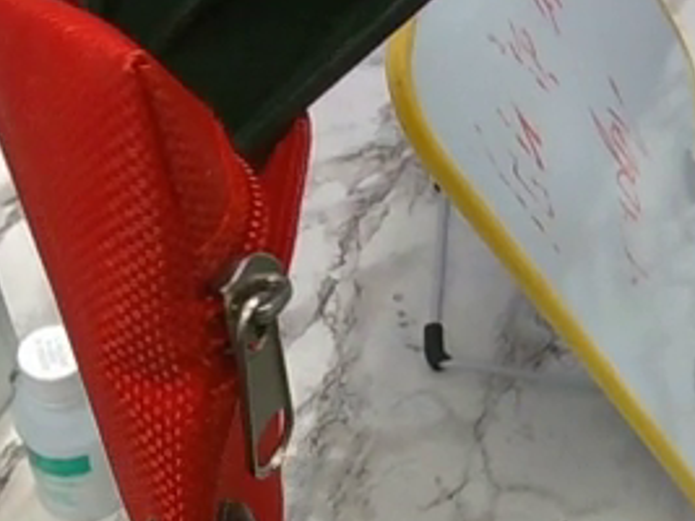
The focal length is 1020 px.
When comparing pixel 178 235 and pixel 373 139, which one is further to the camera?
pixel 373 139

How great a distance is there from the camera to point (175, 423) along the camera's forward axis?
0.362 ft

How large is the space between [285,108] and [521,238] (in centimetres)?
17.6

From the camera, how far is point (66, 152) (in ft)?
0.365

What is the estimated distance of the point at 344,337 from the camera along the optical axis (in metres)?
0.543

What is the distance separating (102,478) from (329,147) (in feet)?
0.937

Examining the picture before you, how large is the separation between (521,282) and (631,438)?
0.208 meters

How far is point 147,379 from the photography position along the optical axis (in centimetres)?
11.0

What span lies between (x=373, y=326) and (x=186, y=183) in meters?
0.447

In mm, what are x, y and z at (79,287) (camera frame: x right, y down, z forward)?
(-31, 3, 114)

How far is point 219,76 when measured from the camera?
17.2 centimetres

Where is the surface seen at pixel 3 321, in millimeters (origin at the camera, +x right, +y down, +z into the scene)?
(-164, 29, 475)

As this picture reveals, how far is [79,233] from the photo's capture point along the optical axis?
112mm

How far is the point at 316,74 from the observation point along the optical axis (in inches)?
6.66

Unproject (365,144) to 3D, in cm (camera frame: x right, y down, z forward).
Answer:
(1.0, -7.0, 65.3)

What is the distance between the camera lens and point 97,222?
110 millimetres

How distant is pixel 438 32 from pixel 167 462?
0.808ft

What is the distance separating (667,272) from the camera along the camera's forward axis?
0.468 meters
